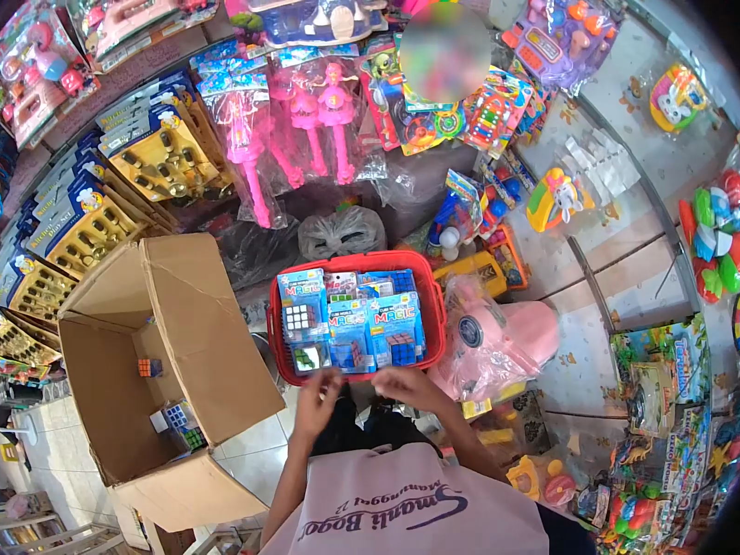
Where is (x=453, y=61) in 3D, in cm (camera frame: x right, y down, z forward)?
(18.9, -45.7, 45.7)

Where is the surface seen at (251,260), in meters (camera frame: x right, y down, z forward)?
(-0.454, -0.068, 1.027)

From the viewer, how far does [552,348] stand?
910 millimetres

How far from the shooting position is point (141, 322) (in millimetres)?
648

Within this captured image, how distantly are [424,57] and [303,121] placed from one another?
1.004ft

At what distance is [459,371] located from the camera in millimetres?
783

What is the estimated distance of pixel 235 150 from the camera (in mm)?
494

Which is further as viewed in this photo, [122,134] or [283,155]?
[283,155]

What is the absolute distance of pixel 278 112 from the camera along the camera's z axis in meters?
0.572

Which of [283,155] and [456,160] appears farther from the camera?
[456,160]

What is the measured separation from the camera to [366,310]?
24.62 inches

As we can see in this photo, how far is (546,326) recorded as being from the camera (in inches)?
35.80

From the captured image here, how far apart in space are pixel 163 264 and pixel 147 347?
1.441 ft

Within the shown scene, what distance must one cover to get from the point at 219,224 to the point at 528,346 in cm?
126.0

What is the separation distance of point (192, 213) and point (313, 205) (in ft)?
2.025

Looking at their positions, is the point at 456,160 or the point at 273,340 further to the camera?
the point at 456,160

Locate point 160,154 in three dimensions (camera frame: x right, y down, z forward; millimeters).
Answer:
(-450, -277, 452)

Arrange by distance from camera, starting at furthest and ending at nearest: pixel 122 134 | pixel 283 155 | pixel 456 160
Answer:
pixel 456 160 → pixel 283 155 → pixel 122 134

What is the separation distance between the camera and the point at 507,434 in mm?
1016

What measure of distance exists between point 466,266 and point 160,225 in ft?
3.749

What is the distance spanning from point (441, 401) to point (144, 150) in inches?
30.35

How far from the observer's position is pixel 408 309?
0.620 metres

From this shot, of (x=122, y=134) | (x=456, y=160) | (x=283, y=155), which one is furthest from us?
(x=456, y=160)
